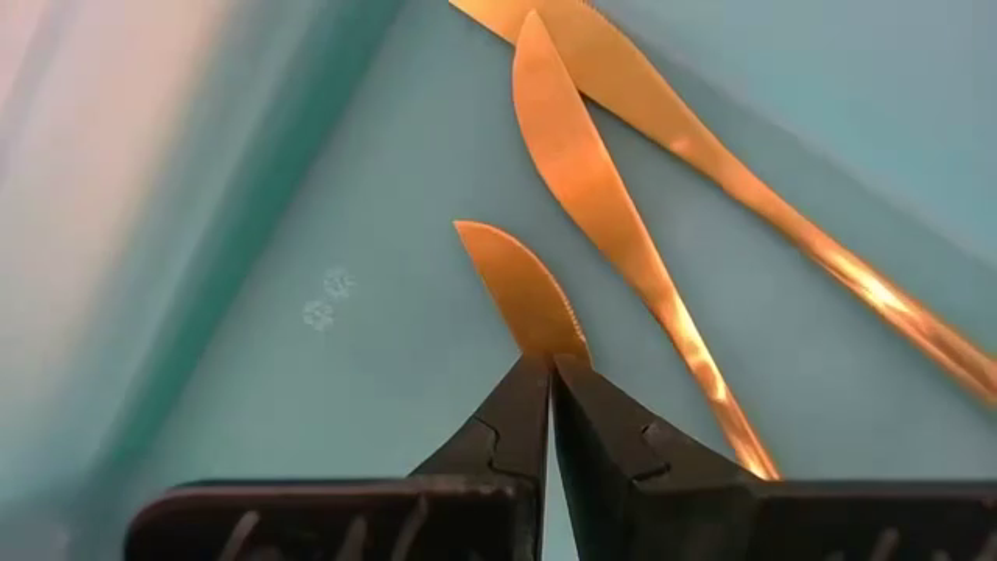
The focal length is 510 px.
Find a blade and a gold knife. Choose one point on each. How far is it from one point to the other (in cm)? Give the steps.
Blade: at (544, 342), depth ~ 11.4 cm
Gold knife: at (522, 289), depth ~ 11.4 cm
Gap in the image plane ~ 1.3 cm
Depth gap = 11.4 - 11.4 = 0.0 cm
Straight-line distance = sqrt(gap in the image plane**2 + depth gap**2) = sqrt(1.3**2 + 0.0**2) = 1.3 cm
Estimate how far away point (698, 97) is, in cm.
10.5
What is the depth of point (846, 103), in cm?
10.0
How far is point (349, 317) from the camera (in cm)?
12.4
